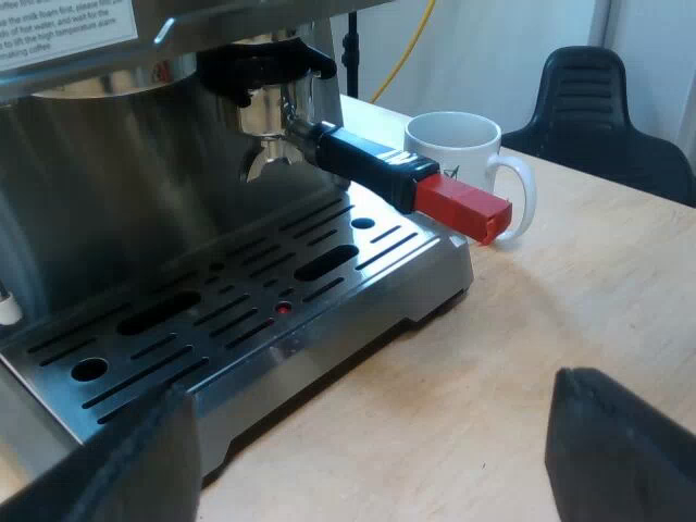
> Estimate, in the real 3D scene, the distance from the metal holder at [272, 131] to the point at [200, 20]. Report lengths in millimetres. Format: JSON
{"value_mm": 117}
> Estimate depth: the black chair at [593, 109]. Report lengths in millimetres. Format: JSON
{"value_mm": 1156}
> What's the length of the vector from the black chair at [593, 109] to the white mug at [462, 158] in millimetres? Format: JSON
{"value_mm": 737}
> So is the metal holder at [272, 131] further from the camera than 600mm, would you say? Format: JSON
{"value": false}
> Give me the range from the camera to the point at [253, 336]. Report lengths in millimetres. Format: JSON
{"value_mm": 391}
> What's the straight distance from the point at [505, 450] over to the point at [617, 261] in millimetres? Format: JSON
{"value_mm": 242}
> the point at [576, 491] further from lens than the point at [505, 450]
Format: JSON
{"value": false}
> What's the camera depth reading for the point at [629, 257] in millimetres? Format: JSON
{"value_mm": 566}
